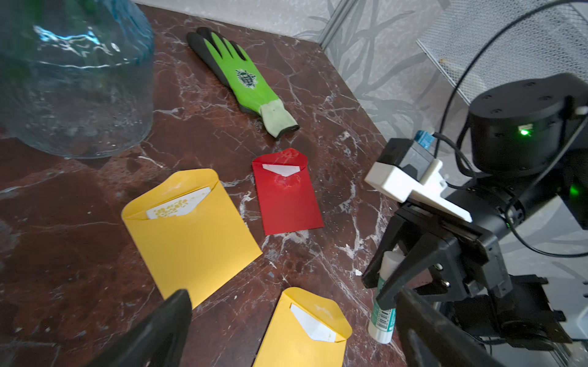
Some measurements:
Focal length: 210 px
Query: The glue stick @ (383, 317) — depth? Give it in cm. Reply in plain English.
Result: The camera's distance to the glue stick @ (383, 317) comes out to 20.6 cm.
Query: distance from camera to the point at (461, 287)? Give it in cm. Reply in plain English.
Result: The distance from the camera to the point at (461, 287) is 18.5 cm.
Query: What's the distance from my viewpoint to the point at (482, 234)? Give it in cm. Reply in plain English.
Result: The camera sees the point at (482, 234) at a depth of 16.5 cm.
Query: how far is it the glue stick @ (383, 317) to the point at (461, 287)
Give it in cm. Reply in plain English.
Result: Going straight from the glue stick @ (383, 317) to the point at (461, 287) covers 7.5 cm.
